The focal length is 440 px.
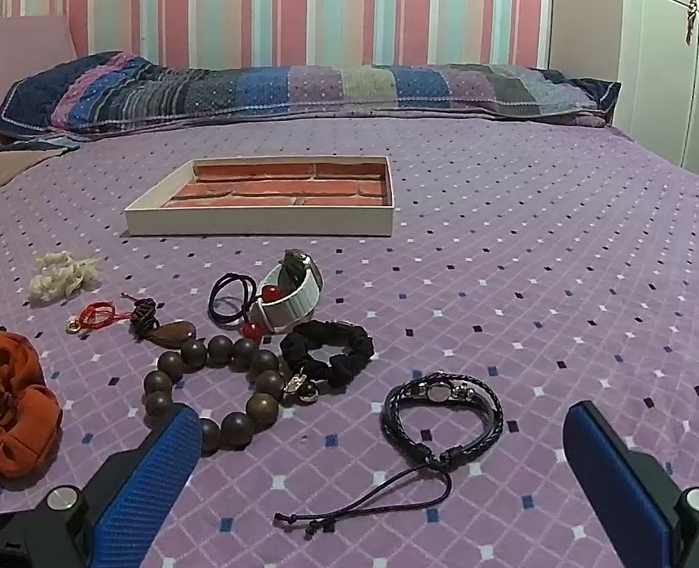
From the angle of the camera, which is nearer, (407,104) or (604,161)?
(604,161)

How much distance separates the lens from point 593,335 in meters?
0.309

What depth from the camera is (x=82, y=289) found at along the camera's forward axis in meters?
0.377

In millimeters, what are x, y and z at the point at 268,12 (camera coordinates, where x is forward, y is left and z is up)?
(1602, 363, 1156)

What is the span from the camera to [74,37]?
1.554 meters

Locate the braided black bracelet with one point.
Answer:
(443, 419)

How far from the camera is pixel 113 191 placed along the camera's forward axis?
0.686 m

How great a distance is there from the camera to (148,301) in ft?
1.085

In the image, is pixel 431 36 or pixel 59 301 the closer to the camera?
pixel 59 301

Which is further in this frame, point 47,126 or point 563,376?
point 47,126

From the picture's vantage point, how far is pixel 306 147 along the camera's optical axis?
863mm

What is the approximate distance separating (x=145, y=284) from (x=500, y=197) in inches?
19.13

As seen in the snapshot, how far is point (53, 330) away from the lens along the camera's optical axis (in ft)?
1.038

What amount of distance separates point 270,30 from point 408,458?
1.885 metres

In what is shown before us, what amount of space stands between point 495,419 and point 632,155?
3.548 feet

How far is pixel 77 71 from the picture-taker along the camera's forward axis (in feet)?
4.300

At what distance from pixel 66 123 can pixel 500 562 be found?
5.169ft

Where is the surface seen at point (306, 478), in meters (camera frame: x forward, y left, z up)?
(0.215, 0.024, -0.102)
